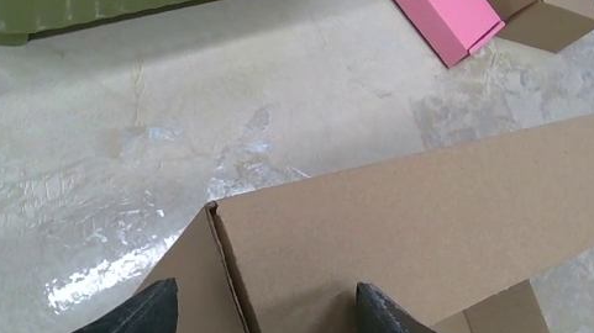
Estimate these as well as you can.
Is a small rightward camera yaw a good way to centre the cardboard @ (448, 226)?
yes
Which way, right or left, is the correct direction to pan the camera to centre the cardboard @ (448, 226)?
right
